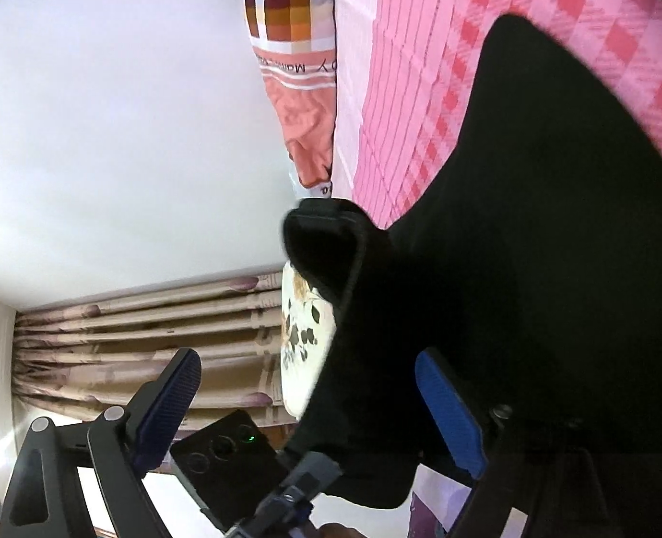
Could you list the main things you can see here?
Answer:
There is a black cloth, pink checked fabric, a coral cloth with lettering, a white floral item, a beige curtain, and a black device with a small green light.
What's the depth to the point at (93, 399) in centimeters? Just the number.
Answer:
101.8
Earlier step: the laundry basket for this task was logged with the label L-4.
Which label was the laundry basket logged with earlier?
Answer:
L-4
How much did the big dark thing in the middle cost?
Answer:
I can't tell its price from the photo.
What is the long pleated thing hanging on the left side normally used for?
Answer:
It is normally used to cover a window for privacy and to block light.
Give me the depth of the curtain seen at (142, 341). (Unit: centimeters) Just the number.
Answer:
118.6
